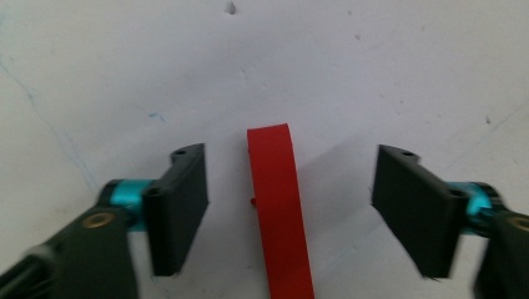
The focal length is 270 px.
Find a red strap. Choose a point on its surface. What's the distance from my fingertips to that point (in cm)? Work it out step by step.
Where the fingertips would meet: at (287, 167), depth ≈ 11.4 cm
Red strap: at (278, 203), depth ≈ 9.9 cm
Forward = object depth - fingertip depth = 9.9 - 11.4 = -1.5 cm
Right of the fingertips ≈ -0.4 cm
Down from the fingertips ≈ 1.2 cm
Straight-line distance = √(forward² + right² + down²) = √((-1.5)² + (-0.4)² + 1.2²) = 2.0 cm
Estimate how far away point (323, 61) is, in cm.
12.1
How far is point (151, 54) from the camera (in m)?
0.117
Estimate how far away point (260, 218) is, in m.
0.099
